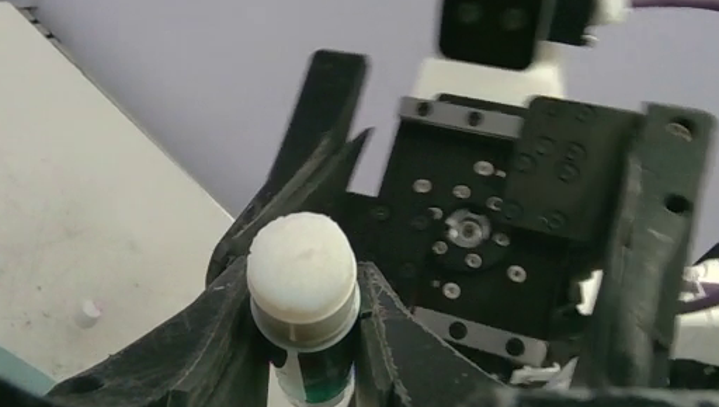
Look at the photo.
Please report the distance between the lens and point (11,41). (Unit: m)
0.77 meters
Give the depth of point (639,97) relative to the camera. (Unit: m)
0.78 meters
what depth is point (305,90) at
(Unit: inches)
9 inches
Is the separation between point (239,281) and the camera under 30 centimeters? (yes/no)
yes
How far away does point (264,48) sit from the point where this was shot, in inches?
32 inches
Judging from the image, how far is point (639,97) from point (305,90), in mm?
668 millimeters
